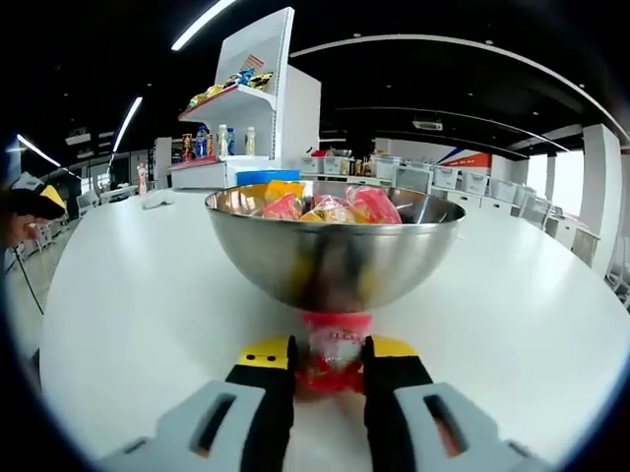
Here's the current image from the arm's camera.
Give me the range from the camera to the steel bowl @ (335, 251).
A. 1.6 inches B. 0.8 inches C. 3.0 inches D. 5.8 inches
C. 3.0 inches
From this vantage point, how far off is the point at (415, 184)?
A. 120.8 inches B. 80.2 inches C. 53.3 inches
B. 80.2 inches
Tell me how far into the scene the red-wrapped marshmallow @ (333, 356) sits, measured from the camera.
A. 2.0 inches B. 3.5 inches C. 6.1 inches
B. 3.5 inches
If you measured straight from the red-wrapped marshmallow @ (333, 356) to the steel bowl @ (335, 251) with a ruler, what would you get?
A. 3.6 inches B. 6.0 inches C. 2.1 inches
C. 2.1 inches
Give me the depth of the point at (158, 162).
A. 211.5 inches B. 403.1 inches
A. 211.5 inches
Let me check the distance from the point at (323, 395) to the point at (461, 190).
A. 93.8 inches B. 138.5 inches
A. 93.8 inches
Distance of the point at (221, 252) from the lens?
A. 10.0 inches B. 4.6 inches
A. 10.0 inches
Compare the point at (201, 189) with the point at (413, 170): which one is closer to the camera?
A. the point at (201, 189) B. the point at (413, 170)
A. the point at (201, 189)
